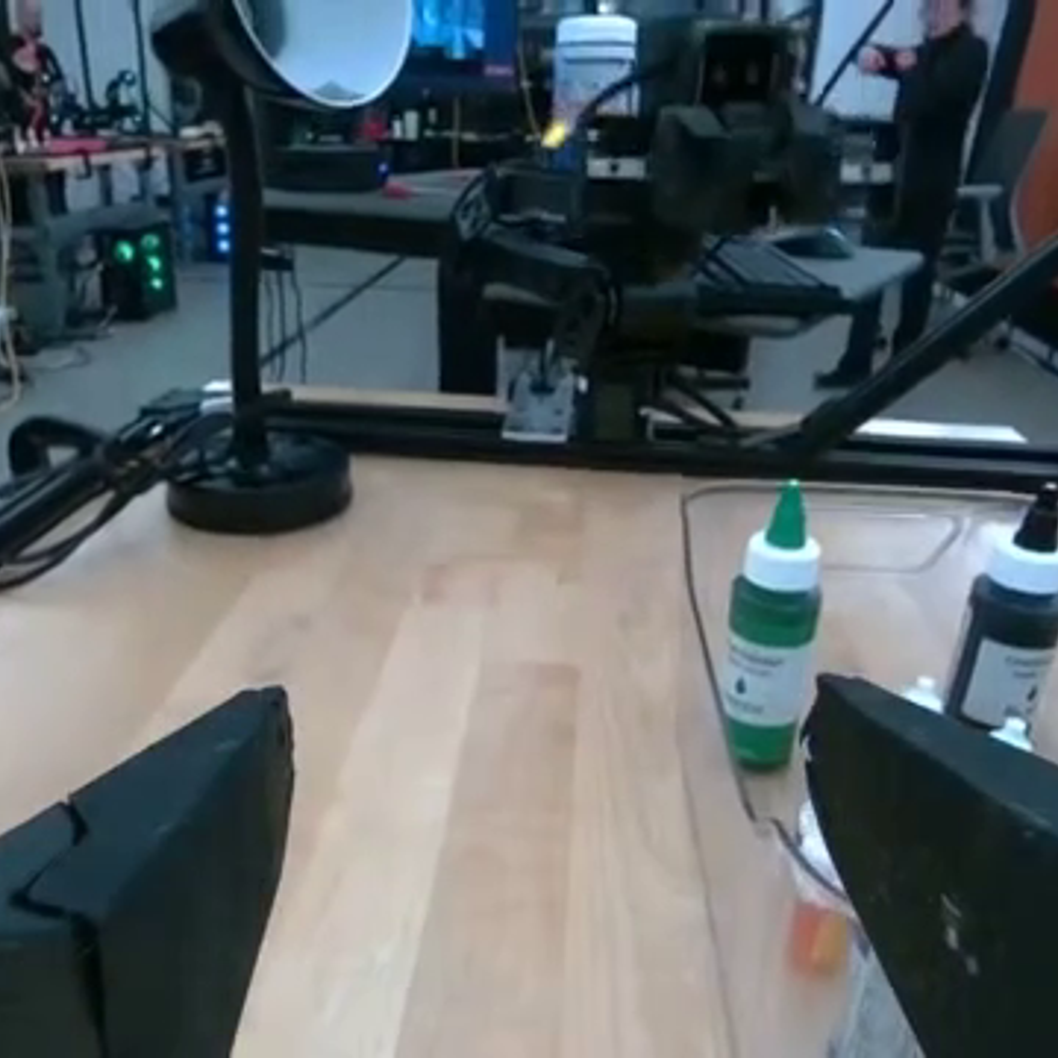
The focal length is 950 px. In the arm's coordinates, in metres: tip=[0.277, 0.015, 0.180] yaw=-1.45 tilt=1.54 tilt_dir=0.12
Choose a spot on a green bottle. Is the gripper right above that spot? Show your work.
Green bottle: at (771, 630)
Going straight down, the gripper lands: below the picture
Error right in the picture: about 0.115 m
Error up in the picture: about 0.237 m
Picture right, in the arm's axes = (cos(yaw), sin(yaw)) = (cos(-1.45), sin(-1.45)) = (0.121, -0.993)
Picture up, in the arm's axes = (-sin(yaw), cos(yaw)) = (0.993, 0.121)
Move = error right * picture right + error up * picture up = 0.115 * (0.121, -0.993) + 0.237 * (0.993, 0.121) = (0.249, -0.086) m
Goal = tip + move = (0.277, 0.015) + (0.249, -0.086) = (0.526, -0.071) m
Length of the move = sqrt(0.249^2 + (-0.086)^2) = 0.263 m
Lined up (within 0.02 m)? 0.263 >= 0.02, so no
